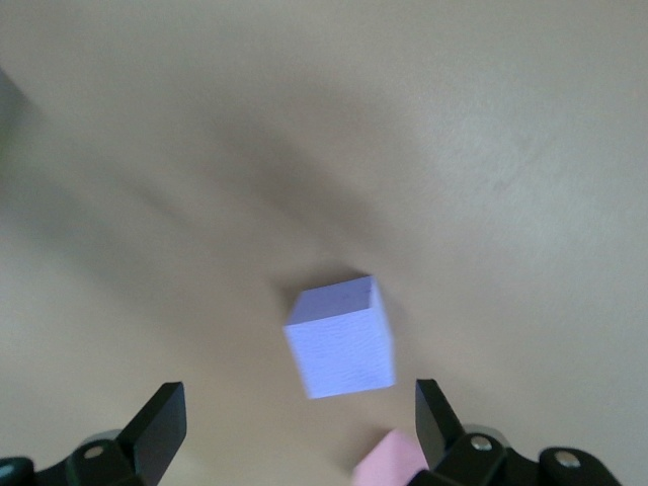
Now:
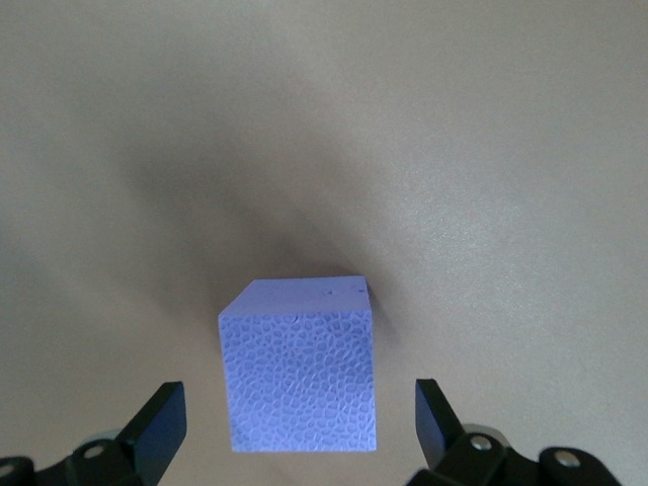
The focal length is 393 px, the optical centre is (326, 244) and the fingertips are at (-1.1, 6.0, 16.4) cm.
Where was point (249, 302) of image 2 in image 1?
[300, 310]
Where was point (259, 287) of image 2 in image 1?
[305, 297]
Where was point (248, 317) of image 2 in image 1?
[303, 323]
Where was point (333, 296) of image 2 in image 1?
[350, 298]
